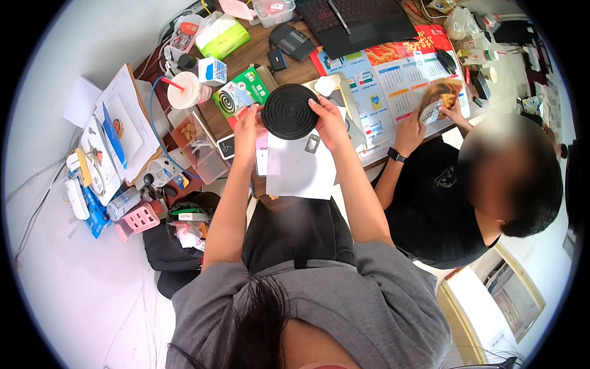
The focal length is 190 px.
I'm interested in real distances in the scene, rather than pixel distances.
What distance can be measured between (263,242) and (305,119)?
35.9cm

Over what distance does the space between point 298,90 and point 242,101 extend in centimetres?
17.7

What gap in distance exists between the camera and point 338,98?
0.47 metres

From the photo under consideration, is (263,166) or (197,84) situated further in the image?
(263,166)

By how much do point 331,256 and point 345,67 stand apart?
518 mm

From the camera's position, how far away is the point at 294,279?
268mm

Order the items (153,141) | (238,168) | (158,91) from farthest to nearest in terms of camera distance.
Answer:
(158,91), (153,141), (238,168)

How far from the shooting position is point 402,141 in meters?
0.45

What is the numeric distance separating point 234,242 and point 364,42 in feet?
2.05

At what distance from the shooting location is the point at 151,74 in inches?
17.82

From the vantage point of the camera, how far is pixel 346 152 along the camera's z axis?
36.0 centimetres

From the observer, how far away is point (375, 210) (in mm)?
351

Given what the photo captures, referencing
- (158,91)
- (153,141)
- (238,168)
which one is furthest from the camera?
(158,91)

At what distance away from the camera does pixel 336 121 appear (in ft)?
1.13

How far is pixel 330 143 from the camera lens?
0.38 meters

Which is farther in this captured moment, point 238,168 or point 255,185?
point 255,185

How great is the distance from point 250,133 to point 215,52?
285 mm

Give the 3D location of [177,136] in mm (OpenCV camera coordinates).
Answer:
(-393, -184, 540)

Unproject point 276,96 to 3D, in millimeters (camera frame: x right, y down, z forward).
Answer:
(-31, -191, 349)

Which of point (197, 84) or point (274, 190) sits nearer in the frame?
point (197, 84)

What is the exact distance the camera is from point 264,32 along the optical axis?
0.39 metres

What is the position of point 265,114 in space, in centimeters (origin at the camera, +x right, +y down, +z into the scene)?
(-5.3, -15.5, 35.9)

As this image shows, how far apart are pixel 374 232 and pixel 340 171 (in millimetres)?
144
